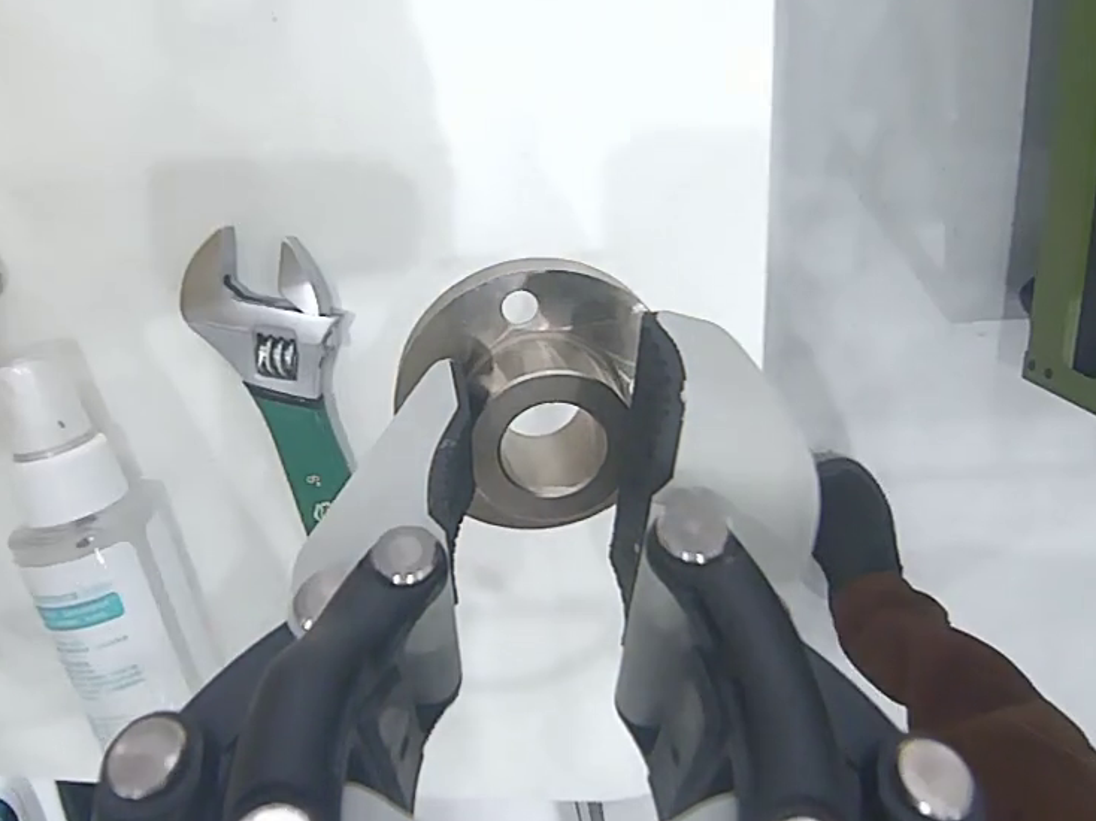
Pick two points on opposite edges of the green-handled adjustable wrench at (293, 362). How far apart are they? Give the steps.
Actual size ≈ 3.3 cm
Edges: (248, 389), (347, 332)
Size in pixels = √((347 − 248)² + (389 − 332)²) = 114 px
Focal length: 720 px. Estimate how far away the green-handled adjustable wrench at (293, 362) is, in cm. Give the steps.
Distance from the camera = focal length × actual size / size in pixels = 720 × 3.3 / 114 = 20.8 cm
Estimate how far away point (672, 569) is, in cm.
8.4
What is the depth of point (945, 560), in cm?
88.2
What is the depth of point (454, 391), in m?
0.119
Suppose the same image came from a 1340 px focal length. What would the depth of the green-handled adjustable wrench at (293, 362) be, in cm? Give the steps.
Distance from the camera = focal length × actual size / size in pixels = 1340 × 3.3 / 114 = 38.8 cm
